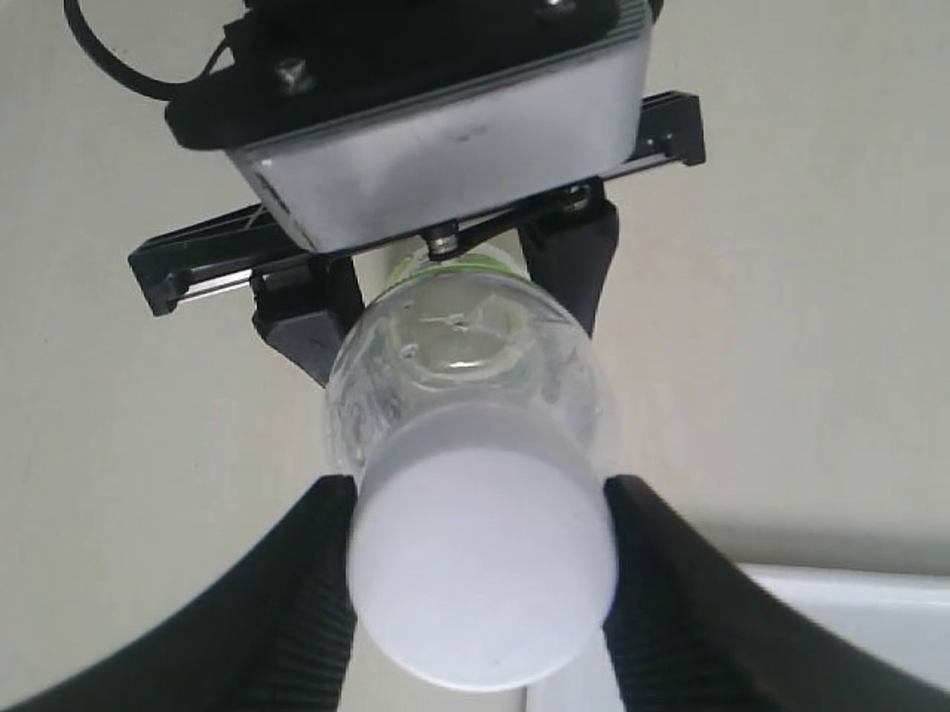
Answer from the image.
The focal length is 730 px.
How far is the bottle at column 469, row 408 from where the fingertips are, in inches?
0.9 in

